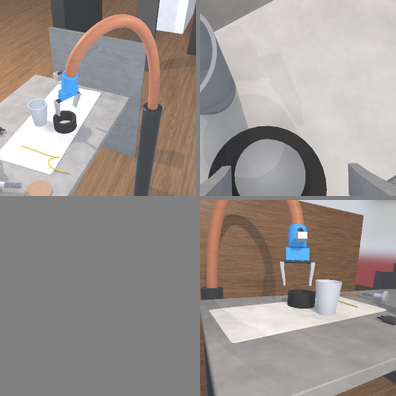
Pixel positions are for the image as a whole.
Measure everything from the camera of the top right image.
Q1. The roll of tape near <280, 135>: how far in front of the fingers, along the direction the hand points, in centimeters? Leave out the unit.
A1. 2.9

